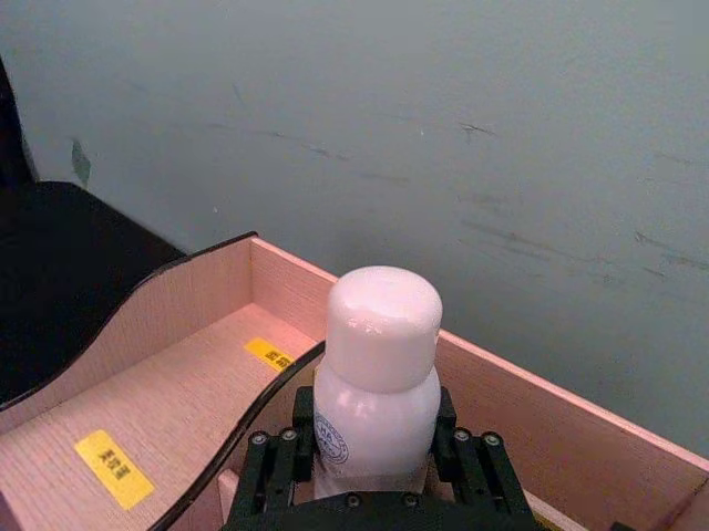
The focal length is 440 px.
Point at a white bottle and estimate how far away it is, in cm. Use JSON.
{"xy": [377, 354], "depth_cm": 11.8}
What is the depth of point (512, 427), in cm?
21.6
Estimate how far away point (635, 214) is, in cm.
22.6
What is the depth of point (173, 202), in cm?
52.9
